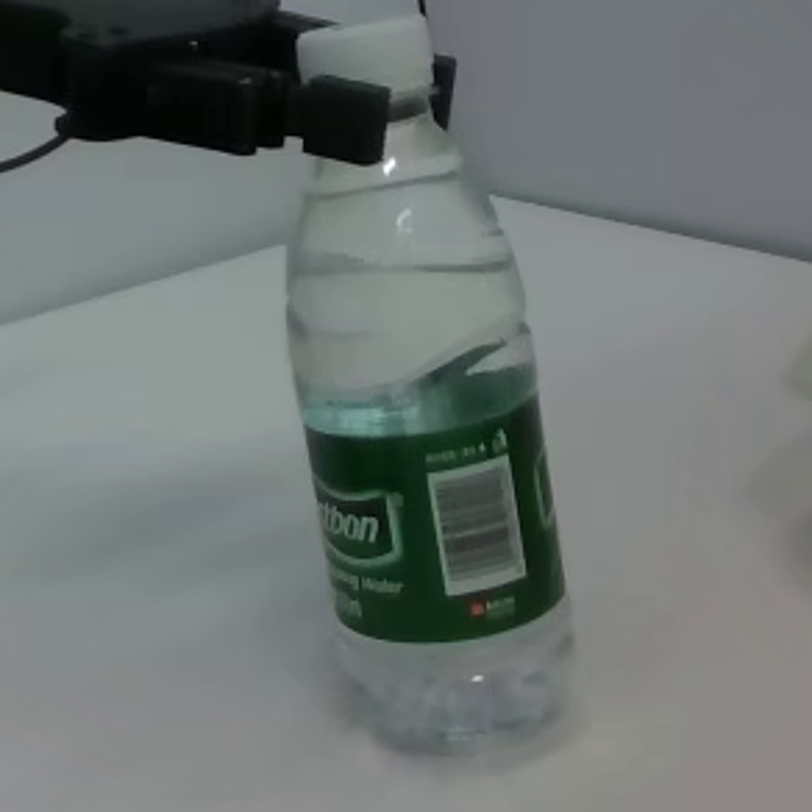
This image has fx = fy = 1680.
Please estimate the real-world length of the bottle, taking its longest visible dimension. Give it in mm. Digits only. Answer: 179
